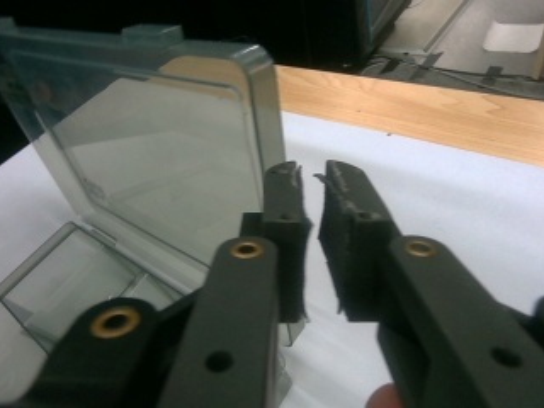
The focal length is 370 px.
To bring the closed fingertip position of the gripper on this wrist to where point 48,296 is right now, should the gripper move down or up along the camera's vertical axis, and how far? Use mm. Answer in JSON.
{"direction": "down", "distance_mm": 52}

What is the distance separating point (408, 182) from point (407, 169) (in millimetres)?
14

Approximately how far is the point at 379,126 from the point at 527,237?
0.557 ft

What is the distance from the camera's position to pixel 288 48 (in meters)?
1.486

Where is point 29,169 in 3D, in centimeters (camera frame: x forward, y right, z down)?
(42.3, -27.2, -3.9)

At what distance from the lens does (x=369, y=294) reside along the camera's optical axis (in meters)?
0.079

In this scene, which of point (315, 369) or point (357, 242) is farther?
point (315, 369)

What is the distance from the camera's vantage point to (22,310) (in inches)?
9.18

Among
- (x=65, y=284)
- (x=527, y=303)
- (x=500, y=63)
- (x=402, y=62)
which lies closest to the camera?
(x=527, y=303)

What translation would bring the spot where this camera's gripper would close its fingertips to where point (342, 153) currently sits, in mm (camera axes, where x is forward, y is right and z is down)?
(192, 46, -48)

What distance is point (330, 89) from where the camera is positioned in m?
0.407

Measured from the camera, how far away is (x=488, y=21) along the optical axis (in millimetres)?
1684

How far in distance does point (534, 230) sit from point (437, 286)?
8.03 inches

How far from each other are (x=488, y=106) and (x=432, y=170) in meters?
0.117

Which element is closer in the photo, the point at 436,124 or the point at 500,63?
the point at 436,124

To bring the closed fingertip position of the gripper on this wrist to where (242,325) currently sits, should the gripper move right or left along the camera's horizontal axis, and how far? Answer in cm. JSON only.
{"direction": "left", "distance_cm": 1.7}

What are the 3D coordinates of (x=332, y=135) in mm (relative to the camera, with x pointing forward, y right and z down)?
(322, 53, -60)

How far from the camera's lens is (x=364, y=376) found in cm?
19.1

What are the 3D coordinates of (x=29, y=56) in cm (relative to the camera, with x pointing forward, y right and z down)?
(20.6, -13.3, -8.1)

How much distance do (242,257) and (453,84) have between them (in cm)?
162.7

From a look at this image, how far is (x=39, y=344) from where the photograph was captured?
22.1 centimetres

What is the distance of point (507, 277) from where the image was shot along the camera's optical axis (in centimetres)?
20.3

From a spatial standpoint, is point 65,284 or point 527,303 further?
point 65,284

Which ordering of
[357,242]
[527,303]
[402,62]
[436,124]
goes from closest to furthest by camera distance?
[357,242] → [527,303] → [436,124] → [402,62]

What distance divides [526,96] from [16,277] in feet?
5.138

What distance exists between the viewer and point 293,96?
0.418 metres

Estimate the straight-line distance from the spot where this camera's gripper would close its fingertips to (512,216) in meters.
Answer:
0.180
